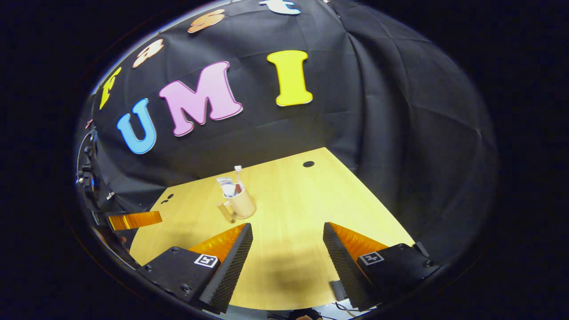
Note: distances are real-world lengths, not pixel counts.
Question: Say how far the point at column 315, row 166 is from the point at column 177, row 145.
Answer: About 71.5 centimetres

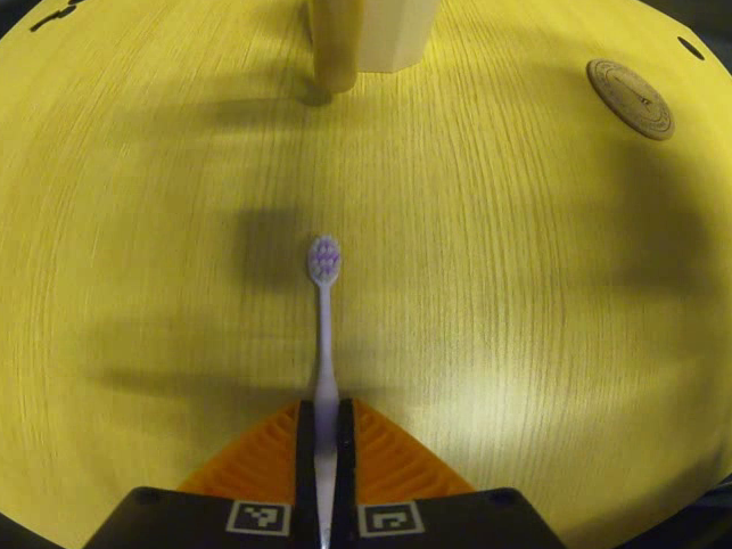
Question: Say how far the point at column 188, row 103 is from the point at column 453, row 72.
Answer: About 16.2 centimetres

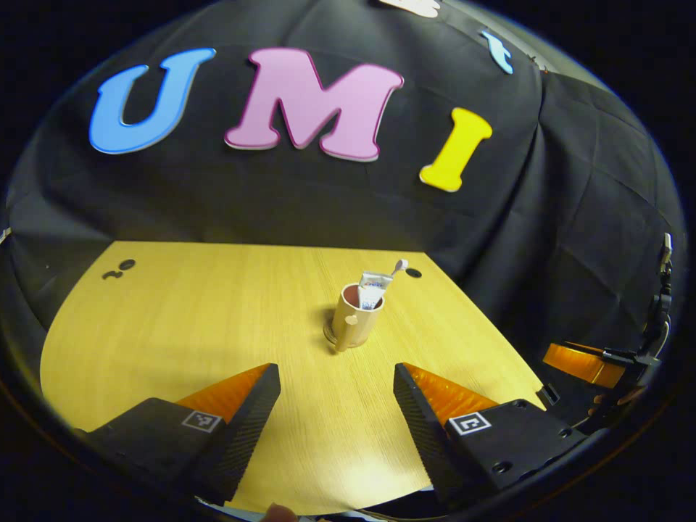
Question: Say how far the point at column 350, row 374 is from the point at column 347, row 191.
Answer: About 48.3 centimetres

